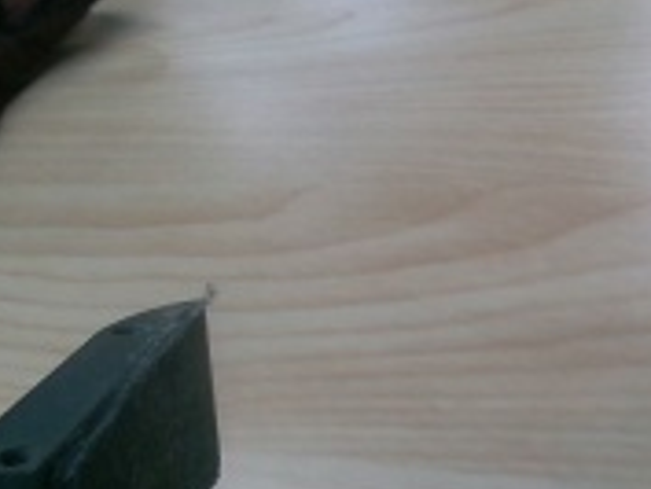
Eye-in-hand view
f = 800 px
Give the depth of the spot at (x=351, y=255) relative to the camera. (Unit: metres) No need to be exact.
approximately 0.21 metres
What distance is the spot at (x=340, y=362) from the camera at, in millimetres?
approximately 184 millimetres
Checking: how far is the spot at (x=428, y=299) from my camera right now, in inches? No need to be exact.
approximately 7 inches
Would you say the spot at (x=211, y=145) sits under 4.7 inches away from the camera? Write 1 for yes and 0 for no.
0
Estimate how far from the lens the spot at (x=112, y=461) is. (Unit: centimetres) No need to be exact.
approximately 8 centimetres
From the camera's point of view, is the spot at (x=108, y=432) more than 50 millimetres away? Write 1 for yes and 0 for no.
1
